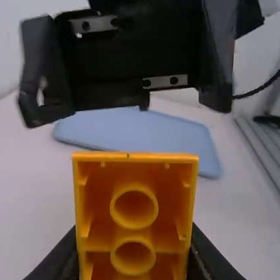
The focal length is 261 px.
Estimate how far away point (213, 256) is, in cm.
6.6
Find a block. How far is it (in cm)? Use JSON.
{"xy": [135, 225], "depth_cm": 7.3}
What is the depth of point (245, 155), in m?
0.68
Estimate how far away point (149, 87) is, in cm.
19.0
